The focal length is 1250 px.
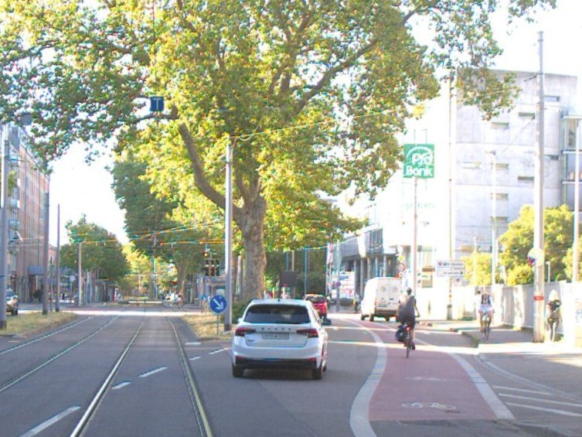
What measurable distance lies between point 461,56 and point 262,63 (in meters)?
9.14

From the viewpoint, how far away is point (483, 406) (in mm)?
18549

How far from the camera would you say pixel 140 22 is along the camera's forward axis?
145ft

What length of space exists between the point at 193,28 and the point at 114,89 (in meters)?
3.90

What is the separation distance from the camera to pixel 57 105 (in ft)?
168

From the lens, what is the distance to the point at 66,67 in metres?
57.9

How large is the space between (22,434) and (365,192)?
35.7 meters

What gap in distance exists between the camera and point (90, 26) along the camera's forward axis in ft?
158

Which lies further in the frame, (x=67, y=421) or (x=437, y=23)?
(x=437, y=23)

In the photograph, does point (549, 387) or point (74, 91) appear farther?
point (74, 91)

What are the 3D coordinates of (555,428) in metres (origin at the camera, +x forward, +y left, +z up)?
(14.72, -3.09, -2.35)

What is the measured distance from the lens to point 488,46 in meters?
52.2

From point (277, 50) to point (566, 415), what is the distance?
40189mm

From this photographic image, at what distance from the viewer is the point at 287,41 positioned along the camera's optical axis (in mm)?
53096

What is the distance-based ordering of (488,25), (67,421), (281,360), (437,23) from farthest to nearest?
(437,23)
(488,25)
(281,360)
(67,421)

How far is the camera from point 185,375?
2350 cm

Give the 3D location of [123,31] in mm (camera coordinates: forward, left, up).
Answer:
(48604, 6531, 6924)

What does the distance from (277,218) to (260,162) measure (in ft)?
48.3

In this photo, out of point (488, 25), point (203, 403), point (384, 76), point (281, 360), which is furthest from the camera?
point (488, 25)

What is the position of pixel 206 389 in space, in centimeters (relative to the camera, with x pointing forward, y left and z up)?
(2038, 139, -267)

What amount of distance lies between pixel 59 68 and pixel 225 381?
3123cm

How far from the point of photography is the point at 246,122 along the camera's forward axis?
1898 inches

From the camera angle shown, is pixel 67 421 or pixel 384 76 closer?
pixel 67 421
